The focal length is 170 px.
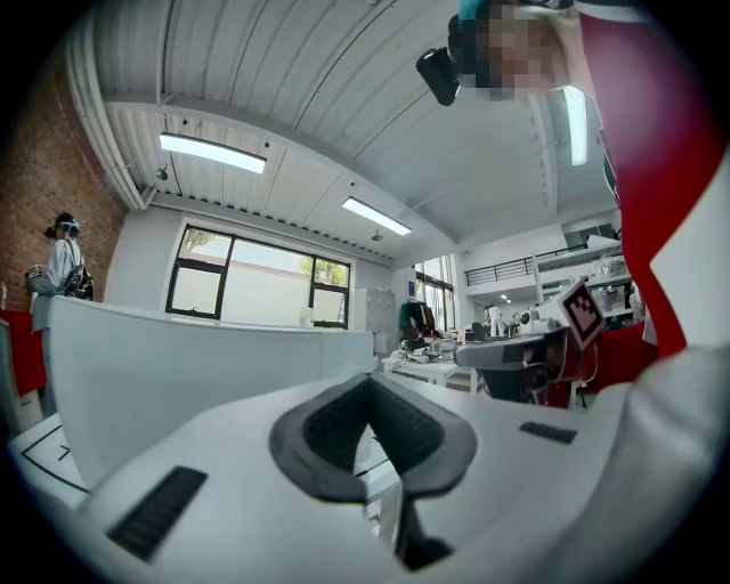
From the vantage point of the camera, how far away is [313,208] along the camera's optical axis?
2.419 meters

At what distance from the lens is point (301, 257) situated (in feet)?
11.306

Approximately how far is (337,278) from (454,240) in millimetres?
2547

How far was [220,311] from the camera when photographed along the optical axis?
238.8cm

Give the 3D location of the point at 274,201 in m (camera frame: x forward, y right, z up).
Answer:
(2.230, -1.357, 1.344)

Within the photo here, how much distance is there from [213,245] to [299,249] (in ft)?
5.285

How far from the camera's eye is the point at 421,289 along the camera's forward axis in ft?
13.994

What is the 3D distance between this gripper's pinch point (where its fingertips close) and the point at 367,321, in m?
3.292

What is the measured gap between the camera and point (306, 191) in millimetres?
2089

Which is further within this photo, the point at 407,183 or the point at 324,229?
the point at 324,229

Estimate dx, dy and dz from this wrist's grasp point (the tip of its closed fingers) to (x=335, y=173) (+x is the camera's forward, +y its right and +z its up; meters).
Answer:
(1.731, -0.363, 1.479)

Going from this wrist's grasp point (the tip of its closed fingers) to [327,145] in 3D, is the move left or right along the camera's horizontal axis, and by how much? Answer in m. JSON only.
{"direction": "left", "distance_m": 0.396}

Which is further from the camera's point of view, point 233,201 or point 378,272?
point 378,272

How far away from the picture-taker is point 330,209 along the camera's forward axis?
2462 mm

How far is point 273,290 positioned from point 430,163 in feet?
10.448

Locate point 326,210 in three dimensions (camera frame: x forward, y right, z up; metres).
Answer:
(2.478, -0.592, 1.246)

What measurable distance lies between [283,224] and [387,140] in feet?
7.271

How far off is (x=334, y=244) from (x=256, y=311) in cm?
195.0

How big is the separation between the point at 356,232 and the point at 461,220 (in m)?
1.833

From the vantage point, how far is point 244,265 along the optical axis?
2752 mm

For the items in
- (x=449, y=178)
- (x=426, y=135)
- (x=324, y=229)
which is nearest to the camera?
(x=426, y=135)

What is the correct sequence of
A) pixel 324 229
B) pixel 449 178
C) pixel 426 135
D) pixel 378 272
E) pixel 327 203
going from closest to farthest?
pixel 426 135 → pixel 449 178 → pixel 327 203 → pixel 324 229 → pixel 378 272

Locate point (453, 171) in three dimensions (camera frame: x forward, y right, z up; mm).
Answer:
(1675, 1047, 1422)

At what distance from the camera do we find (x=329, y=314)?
3.600 m

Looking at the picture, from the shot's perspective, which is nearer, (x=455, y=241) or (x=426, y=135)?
(x=426, y=135)

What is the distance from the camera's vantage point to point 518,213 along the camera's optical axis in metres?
2.132

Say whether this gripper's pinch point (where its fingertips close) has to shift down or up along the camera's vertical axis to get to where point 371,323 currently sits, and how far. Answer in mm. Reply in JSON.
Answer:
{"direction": "down", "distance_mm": 594}
